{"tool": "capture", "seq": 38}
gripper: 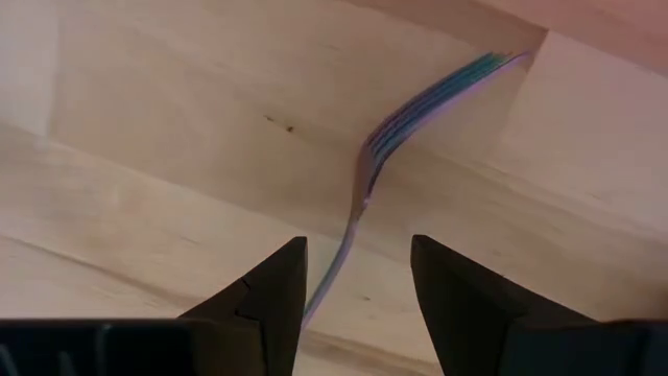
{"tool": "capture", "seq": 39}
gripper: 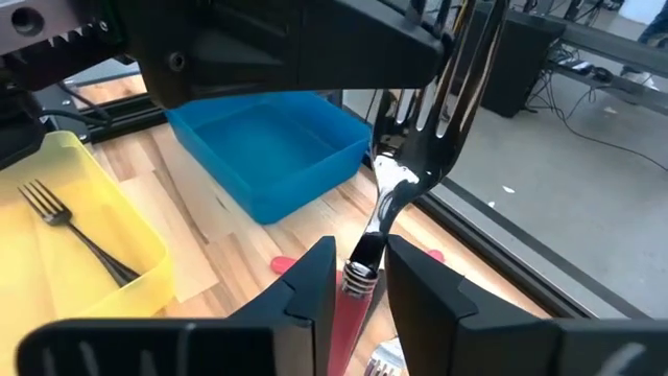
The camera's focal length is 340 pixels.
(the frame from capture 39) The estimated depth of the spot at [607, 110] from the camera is 95.2 inches.
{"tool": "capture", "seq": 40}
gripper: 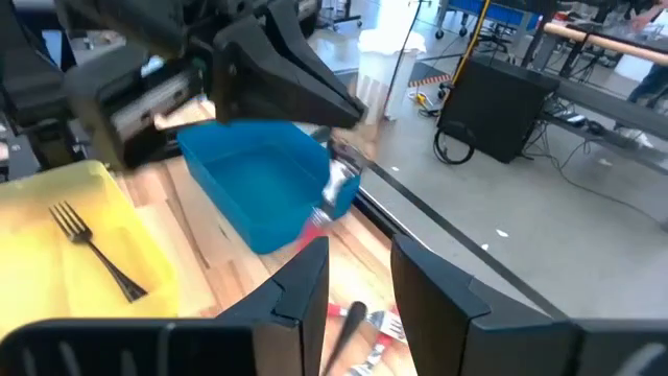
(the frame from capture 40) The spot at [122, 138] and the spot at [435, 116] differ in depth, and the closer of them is the spot at [122, 138].
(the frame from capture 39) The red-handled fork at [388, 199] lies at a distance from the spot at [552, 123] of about 103.2 inches.
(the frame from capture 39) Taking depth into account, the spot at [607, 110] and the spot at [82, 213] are 122.6 inches apart.
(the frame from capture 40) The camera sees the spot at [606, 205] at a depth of 82.6 inches.
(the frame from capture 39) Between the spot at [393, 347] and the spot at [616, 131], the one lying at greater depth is the spot at [616, 131].
